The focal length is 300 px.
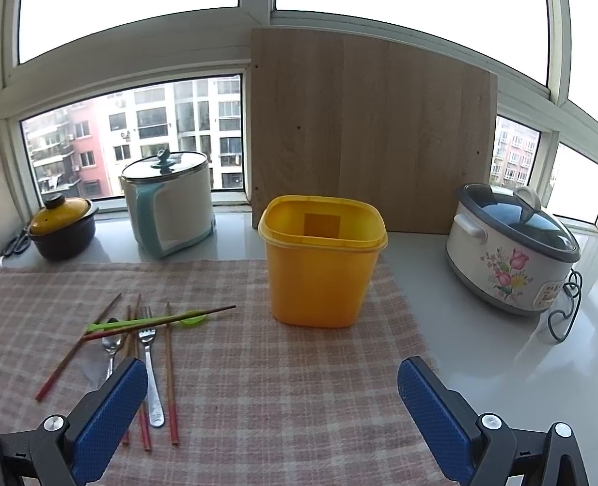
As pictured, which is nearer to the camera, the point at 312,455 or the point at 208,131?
the point at 312,455

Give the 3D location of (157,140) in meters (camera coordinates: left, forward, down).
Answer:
(0.329, 0.623, -0.252)

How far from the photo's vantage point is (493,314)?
1.385 feet

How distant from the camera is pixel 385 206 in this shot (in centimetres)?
61.0

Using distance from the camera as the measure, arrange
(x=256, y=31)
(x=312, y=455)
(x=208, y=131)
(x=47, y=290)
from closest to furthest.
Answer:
(x=312, y=455) → (x=47, y=290) → (x=256, y=31) → (x=208, y=131)

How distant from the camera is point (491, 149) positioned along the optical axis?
1.880 feet

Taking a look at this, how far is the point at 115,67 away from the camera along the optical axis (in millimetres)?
455

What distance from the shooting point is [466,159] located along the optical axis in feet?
1.899

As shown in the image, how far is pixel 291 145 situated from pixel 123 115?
413mm

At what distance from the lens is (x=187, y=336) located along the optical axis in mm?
353

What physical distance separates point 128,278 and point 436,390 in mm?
487

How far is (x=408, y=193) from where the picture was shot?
0.601 meters

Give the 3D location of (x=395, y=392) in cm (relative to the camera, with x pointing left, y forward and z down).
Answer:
(-11.4, 29.8, 16.8)

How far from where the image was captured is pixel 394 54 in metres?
0.486

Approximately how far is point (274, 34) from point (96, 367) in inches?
24.05

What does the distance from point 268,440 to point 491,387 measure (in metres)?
0.295

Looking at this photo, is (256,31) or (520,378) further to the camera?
(256,31)

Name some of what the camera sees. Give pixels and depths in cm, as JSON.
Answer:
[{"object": "fork", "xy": [147, 352], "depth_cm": 31.6}, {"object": "flowered slow cooker", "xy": [511, 250], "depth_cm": 36.6}, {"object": "bin", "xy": [322, 262], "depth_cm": 31.6}]
